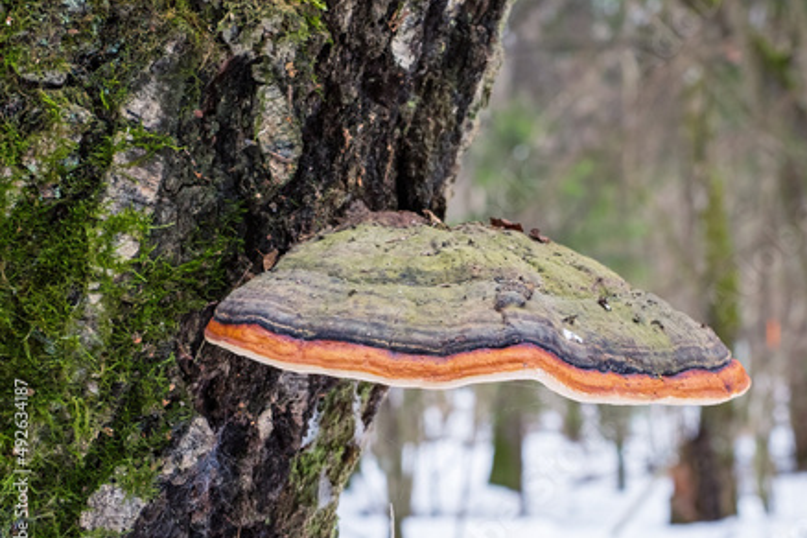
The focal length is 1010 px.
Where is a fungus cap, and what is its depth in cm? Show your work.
Pixel: (470, 315)
Opposite edges: (231, 293), (739, 363)
Span in pixels = √((739 - 231)² + (363 - 293)²) = 513 px
Physical span ≈ 18.5 cm
Distance = focal length × physical span / span in pixels = 1010 × 18.5 / 513 = 36.4 cm
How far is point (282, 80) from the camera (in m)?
0.40
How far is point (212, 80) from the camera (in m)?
0.39
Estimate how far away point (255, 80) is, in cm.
39.6
